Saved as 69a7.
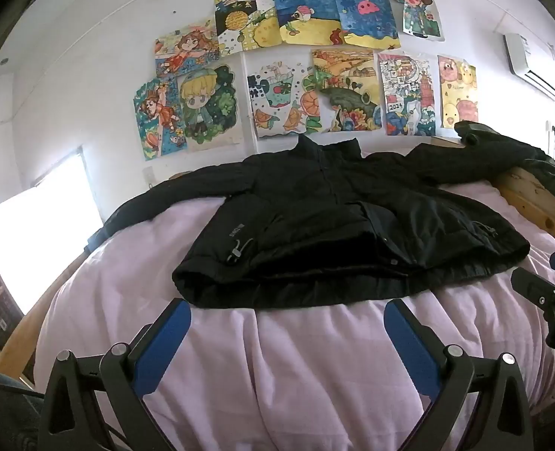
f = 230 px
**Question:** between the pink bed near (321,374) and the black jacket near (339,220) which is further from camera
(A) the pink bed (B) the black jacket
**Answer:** B

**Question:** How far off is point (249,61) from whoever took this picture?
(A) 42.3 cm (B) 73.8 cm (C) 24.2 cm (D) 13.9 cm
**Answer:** B

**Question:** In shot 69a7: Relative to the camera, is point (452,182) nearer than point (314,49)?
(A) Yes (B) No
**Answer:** A

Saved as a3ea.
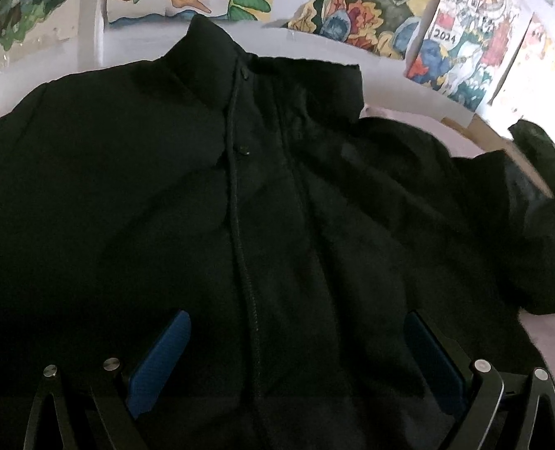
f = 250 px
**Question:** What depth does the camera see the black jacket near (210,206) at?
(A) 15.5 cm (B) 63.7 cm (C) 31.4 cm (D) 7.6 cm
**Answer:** A

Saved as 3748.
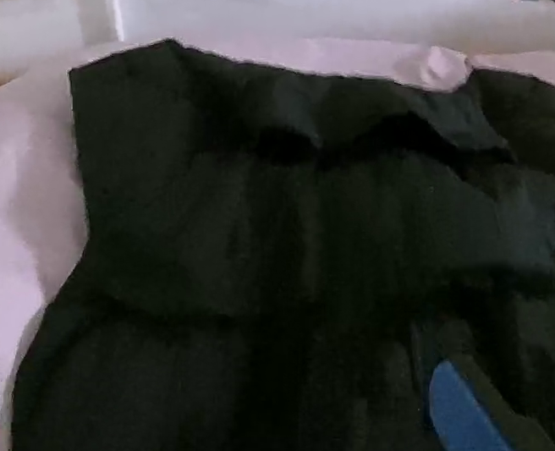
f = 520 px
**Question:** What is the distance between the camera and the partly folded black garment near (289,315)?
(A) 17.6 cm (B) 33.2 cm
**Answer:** B

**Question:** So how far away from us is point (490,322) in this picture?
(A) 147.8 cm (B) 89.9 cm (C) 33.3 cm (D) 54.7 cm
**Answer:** C

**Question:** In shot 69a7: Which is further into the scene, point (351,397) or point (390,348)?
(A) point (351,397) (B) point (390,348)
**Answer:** B

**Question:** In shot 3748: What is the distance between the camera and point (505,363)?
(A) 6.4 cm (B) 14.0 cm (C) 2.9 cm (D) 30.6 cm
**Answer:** D

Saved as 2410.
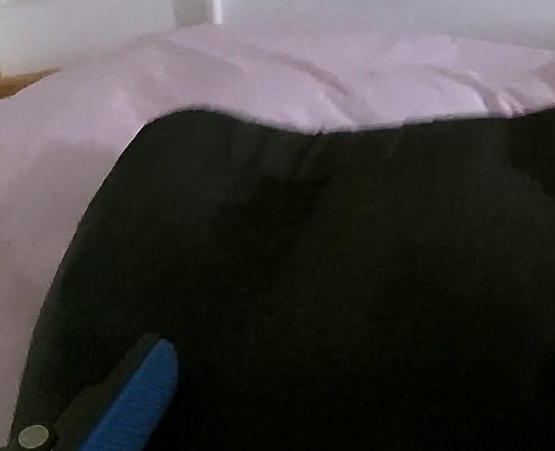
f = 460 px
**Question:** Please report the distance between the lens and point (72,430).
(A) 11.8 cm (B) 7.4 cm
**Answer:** B

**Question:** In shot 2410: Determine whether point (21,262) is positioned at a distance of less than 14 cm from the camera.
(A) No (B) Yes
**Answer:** A

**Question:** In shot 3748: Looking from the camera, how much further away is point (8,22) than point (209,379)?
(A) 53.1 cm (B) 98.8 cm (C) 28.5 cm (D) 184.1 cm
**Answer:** C

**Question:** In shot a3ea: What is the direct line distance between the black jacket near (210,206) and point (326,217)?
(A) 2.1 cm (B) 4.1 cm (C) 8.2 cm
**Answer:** C

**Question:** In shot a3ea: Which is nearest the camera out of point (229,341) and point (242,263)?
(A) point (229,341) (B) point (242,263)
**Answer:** A

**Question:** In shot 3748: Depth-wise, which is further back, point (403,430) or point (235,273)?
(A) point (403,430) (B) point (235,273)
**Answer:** B

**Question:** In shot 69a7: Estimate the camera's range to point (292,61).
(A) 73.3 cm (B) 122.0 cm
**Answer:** A

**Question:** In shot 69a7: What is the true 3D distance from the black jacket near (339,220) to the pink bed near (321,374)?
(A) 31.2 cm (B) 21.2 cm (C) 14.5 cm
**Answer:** C

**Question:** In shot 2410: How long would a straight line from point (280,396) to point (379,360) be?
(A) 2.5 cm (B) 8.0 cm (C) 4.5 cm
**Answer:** A

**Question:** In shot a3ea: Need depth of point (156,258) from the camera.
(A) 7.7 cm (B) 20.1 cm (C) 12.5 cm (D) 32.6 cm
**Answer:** C

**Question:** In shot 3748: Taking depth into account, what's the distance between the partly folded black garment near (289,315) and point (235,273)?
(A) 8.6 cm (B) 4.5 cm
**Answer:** B

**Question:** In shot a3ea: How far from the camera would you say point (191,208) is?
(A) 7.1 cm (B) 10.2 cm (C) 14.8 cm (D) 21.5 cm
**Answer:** C

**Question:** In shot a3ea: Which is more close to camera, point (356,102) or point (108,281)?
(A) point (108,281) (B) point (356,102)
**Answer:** A

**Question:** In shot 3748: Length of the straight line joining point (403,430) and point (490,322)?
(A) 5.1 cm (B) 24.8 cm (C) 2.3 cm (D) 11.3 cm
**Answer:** D

